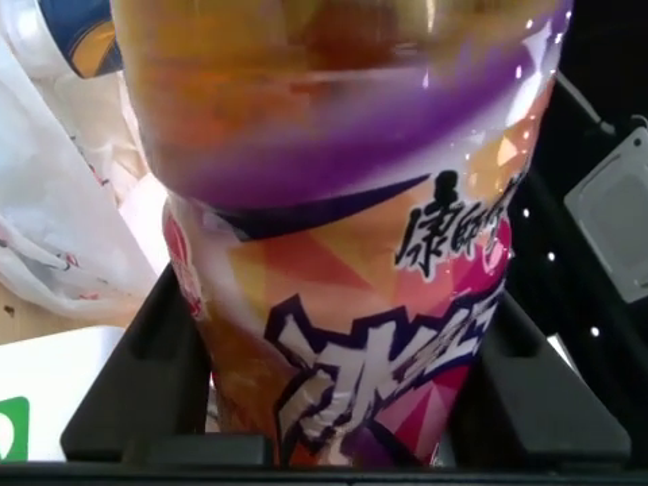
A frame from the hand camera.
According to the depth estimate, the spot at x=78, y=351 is 113 mm from the camera.
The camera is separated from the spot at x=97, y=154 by 311 mm.
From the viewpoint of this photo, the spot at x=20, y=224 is 147 mm away.
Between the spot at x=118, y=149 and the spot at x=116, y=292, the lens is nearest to the spot at x=116, y=292.
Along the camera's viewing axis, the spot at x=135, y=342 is 80 mm out.
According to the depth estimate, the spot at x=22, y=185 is 147 mm from the camera.
